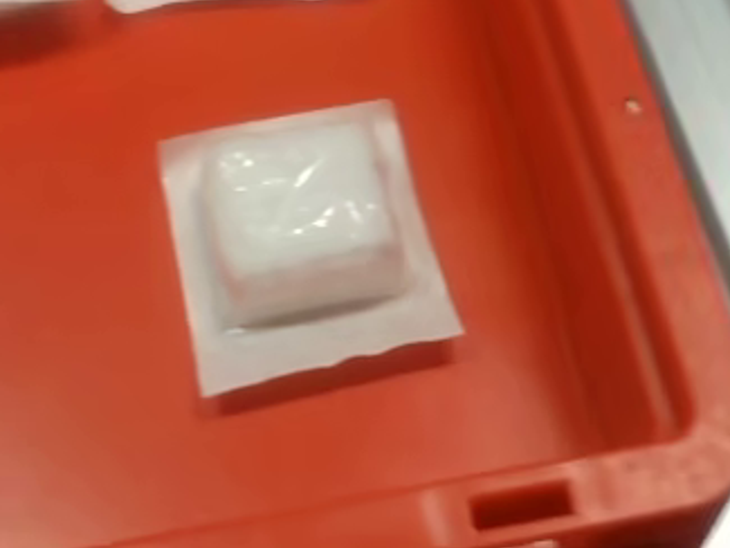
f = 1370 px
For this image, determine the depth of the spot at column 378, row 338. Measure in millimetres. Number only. 379
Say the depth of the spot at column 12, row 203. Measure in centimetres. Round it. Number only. 41
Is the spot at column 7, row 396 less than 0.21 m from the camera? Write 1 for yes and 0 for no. 0
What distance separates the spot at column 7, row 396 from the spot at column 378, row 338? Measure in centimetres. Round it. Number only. 10
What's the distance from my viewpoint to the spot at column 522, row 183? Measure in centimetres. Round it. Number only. 41
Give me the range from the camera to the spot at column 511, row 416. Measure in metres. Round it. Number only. 0.37
